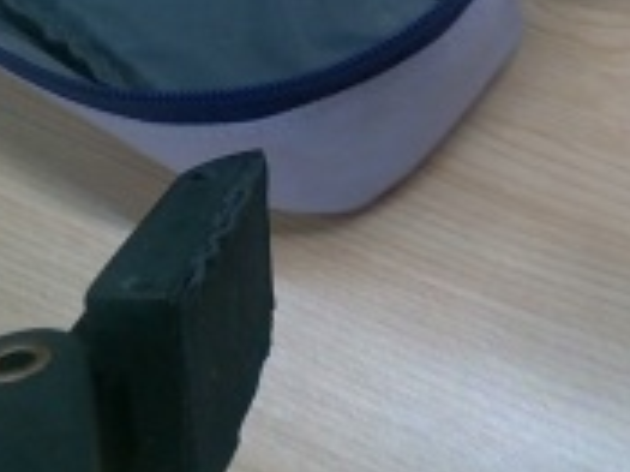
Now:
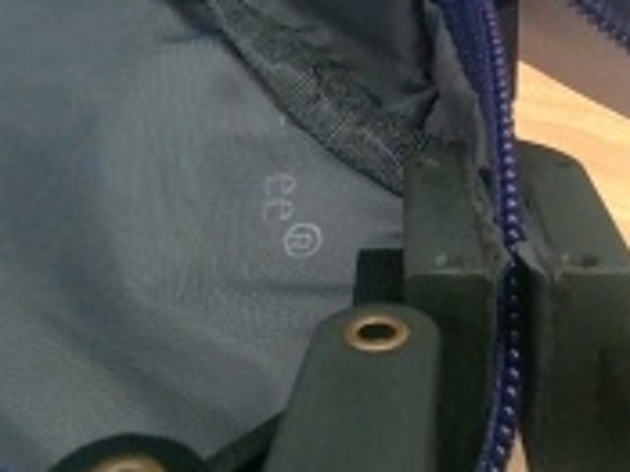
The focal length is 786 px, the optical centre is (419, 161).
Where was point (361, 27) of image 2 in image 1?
moved
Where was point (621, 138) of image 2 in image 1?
out of view
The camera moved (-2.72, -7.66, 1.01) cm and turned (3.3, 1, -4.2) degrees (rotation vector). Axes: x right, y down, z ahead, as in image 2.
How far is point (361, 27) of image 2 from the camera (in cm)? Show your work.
In image 1: it moved, so can't triangulate
Depth by eye ≈ 12.6 cm
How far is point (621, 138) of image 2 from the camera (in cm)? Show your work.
In image 1: out of view, so can't triangulate
Depth by eye ≈ 27.2 cm
